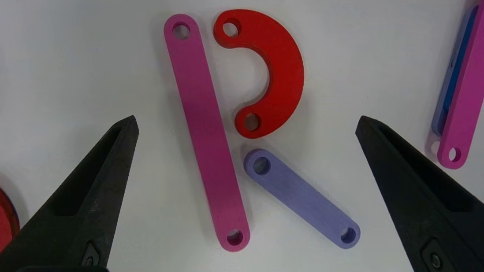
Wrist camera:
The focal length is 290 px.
Measured along its longest side, the pink strip located at (206, 131) is about 13 centimeters.
The camera is separated from the red C-shaped curve by 15 centimeters.
Measured across, the pink strip located at (206, 131) comes to 2 centimeters.
To grasp the purple strip located at (303, 196), the gripper must open about 2 centimeters.
As the crow flies, the purple strip located at (303, 196) to the red C-shaped curve located at (276, 69) is 7 centimeters.
